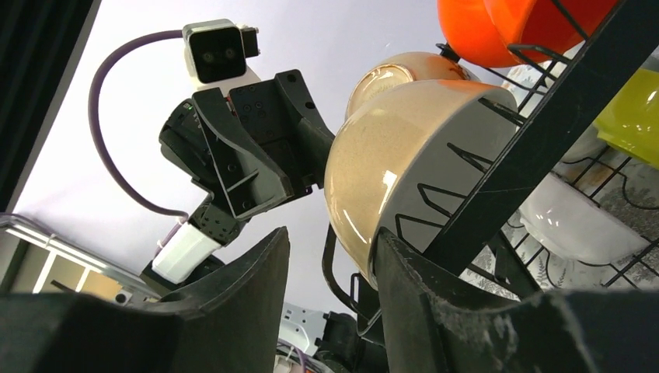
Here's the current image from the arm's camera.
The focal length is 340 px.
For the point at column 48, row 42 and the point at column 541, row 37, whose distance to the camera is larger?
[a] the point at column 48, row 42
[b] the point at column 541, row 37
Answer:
a
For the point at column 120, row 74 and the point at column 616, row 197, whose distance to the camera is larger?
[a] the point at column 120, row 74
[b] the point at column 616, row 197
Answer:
a
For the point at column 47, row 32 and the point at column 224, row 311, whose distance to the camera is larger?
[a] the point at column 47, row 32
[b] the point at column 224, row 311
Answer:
a
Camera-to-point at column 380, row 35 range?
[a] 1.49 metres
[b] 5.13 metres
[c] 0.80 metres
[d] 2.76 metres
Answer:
c
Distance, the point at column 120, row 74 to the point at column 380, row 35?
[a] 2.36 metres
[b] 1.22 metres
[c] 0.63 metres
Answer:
c
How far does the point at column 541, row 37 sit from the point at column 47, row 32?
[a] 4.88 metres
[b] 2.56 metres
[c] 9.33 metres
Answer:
b
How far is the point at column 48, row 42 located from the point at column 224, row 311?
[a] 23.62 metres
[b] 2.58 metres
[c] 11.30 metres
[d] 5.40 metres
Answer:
b
